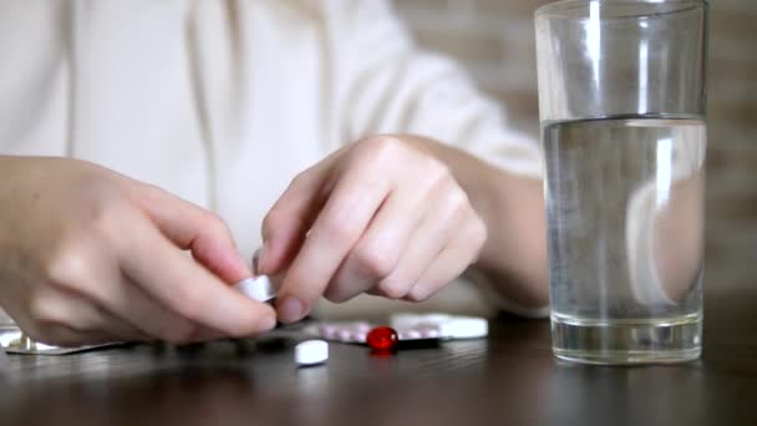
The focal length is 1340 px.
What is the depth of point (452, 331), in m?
0.635
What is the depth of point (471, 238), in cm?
63.8
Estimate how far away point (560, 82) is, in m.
0.538
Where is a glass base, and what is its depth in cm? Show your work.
Pixel: (628, 340)
Edges: (552, 340), (701, 339)
Span in pixels = √((701 - 552)² + (340 - 339)²) = 149 px
True span ≈ 5.9 cm
Depth = focal length × true span / span in pixels = 1340 × 5.9 / 149 = 53.1 cm
